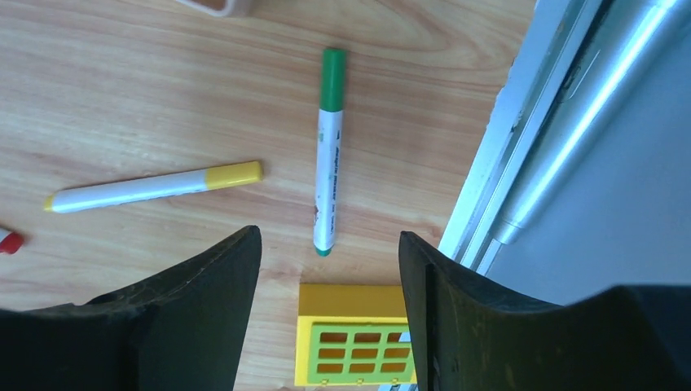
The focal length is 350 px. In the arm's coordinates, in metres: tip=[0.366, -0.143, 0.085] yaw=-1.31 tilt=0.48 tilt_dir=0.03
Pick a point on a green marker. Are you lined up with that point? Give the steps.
Green marker: pixel (330, 163)
Where the gripper would land: (320, 186)
Gap right in the image ≈ 0.006 m
Gap up in the image ≈ 0.014 m
Image right, in the arm's axes = (cos(yaw), sin(yaw)) = (cos(-1.31), sin(-1.31)) = (0.258, -0.966)
Image up, in the arm's axes = (-sin(yaw), cos(yaw)) = (0.966, 0.258)
Move = gap right · image right + gap up · image up = 0.006 · (0.258, -0.966) + 0.014 · (0.966, 0.258) = (0.015, -0.002) m
New position = tip + move = (0.366, -0.143) + (0.015, -0.002) = (0.381, -0.145) m
Length of the move = √(0.015² + (-0.002)²) = 0.015 m
Lined up (within 0.02 m)? 0.015 < 0.02, so yes
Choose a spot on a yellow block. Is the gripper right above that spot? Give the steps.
Yellow block: pixel (350, 343)
Where the gripper would land: (320, 186)
Gap right in the image ≈ 0.014 m
Gap up in the image ≈ -0.102 m
Image right, in the arm's axes = (cos(yaw), sin(yaw)) = (cos(-1.31), sin(-1.31)) = (0.258, -0.966)
Image up, in the arm's axes = (-sin(yaw), cos(yaw)) = (0.966, 0.258)
Move = gap right · image right + gap up · image up = 0.014 · (0.258, -0.966) + (-0.102) · (0.966, 0.258) = (-0.095, -0.040) m
New position = tip + move = (0.366, -0.143) + (-0.095, -0.040) = (0.271, -0.183) m
Length of the move = √((-0.095)² + (-0.040)²) = 0.103 m
Lined up (within 0.02 m)? 0.103 ≥ 0.02, so no
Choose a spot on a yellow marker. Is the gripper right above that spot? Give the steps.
Yellow marker: pixel (156, 187)
Where the gripper would land: (320, 186)
Gap right in the image ≈ -0.093 m
Gap up in the image ≈ 0.002 m
Image right, in the arm's axes = (cos(yaw), sin(yaw)) = (cos(-1.31), sin(-1.31)) = (0.258, -0.966)
Image up, in the arm's axes = (-sin(yaw), cos(yaw)) = (0.966, 0.258)
Move = gap right · image right + gap up · image up = -0.093 · (0.258, -0.966) + 0.002 · (0.966, 0.258) = (-0.022, 0.090) m
New position = tip + move = (0.366, -0.143) + (-0.022, 0.090) = (0.344, -0.053) m
Length of the move = √((-0.022)² + 0.090²) = 0.093 m
Lined up (within 0.02 m)? 0.093 ≥ 0.02, so no
